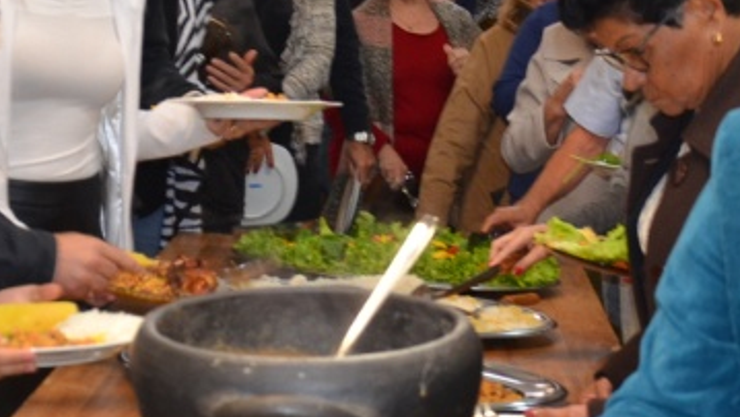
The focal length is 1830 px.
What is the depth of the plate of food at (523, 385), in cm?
259.2
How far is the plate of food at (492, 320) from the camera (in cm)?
301.8
